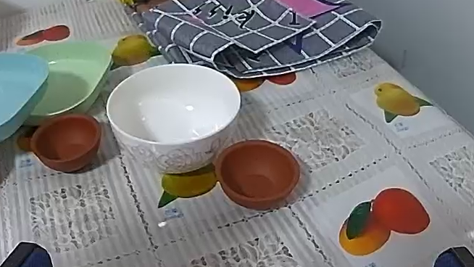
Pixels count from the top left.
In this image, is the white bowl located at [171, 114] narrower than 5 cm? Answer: no
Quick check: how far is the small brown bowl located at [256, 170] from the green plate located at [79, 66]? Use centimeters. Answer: 28.5
